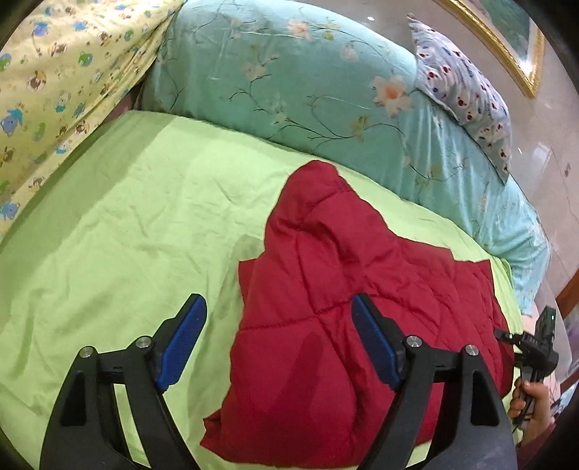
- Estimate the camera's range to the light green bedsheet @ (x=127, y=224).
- The camera is 244 millimetres from the light green bedsheet @ (x=127, y=224).
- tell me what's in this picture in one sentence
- a crumpled dark red piece of fabric or clothing lies on a light green bed sheet, with floral teal bedding behind it and gripper fingers in front.
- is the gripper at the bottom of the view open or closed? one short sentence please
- it's open.
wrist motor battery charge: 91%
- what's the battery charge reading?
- it's 91%
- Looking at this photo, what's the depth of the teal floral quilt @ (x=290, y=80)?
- About 379 millimetres from the camera.
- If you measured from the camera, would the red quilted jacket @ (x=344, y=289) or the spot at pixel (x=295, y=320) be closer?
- It looks like the spot at pixel (x=295, y=320) is nearer.
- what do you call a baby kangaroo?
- a joey
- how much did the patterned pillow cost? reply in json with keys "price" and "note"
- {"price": null, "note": "can't tell the price from a photo"}
